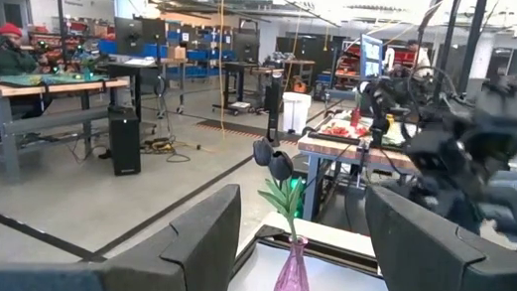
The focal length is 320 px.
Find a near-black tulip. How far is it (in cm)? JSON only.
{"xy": [281, 164], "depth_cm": 47.3}
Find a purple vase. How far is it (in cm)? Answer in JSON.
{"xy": [292, 283], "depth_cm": 58.2}
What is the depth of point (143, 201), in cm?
272.5
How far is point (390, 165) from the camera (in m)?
1.604
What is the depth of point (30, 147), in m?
2.949
